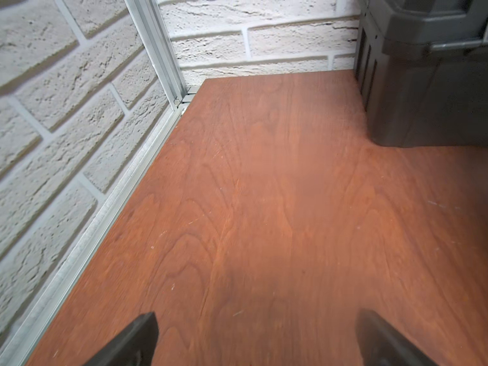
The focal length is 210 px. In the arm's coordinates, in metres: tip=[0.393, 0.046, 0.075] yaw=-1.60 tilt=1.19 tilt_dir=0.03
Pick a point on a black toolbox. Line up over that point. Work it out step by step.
Black toolbox: at (462, 67)
Spot straight below the gripper: (273, 345)
Gap right in the picture ≈ 0.157 m
Gap up in the picture ≈ 0.149 m
Picture right, in the arm's axes = (cos(yaw), sin(yaw)) = (cos(-1.60), sin(-1.60)) = (-0.029, -1.000)
Picture up, in the arm's axes = (-sin(yaw), cos(yaw)) = (1.000, -0.029)
Move = gap right × picture right + gap up × picture up = 0.157 × (-0.029, -1.000) + 0.149 × (1.000, -0.029) = (0.144, -0.161) m
Target = tip + move = (0.393, 0.046) + (0.144, -0.161) = (0.537, -0.115) m
Length of the move = √(0.144² + (-0.161)²) = 0.216 m
Already lined up (within 0.02 m)? 0.216 ≥ 0.02, so no
